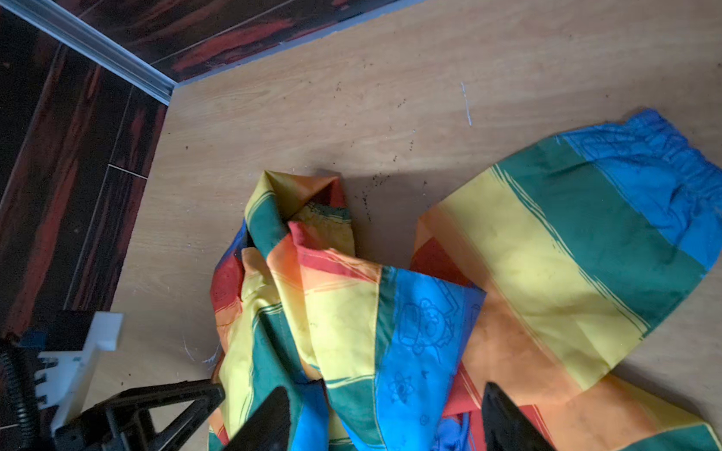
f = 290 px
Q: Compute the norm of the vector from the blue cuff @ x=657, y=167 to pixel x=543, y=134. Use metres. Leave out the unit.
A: 0.082
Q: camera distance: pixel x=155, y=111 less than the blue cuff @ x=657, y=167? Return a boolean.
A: false
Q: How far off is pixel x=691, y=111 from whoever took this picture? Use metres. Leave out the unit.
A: 0.204
